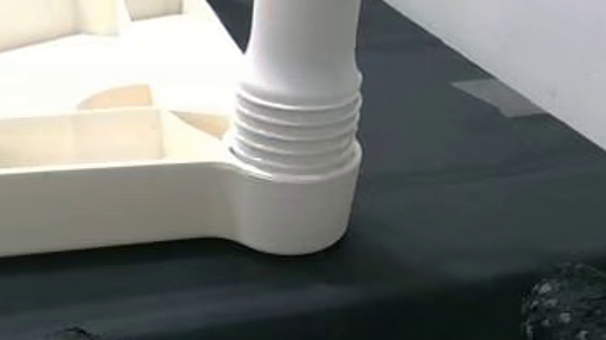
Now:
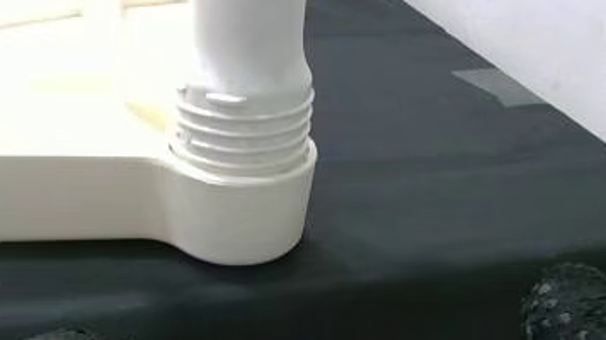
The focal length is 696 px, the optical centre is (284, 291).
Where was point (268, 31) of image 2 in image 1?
moved
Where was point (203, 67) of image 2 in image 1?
moved
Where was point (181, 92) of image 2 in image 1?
moved
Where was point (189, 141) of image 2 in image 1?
moved
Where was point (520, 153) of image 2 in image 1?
[518, 164]
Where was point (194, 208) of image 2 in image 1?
moved
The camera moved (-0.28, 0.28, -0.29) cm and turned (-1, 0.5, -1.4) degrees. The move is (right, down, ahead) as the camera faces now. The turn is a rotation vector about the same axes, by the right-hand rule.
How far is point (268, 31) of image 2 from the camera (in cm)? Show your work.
Match in image 1: it moved, so can't triangulate
Estimated depth ≈ 21.3 cm
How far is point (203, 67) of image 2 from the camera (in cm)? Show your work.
Match in image 1: it moved, so can't triangulate
Estimated depth ≈ 22.0 cm
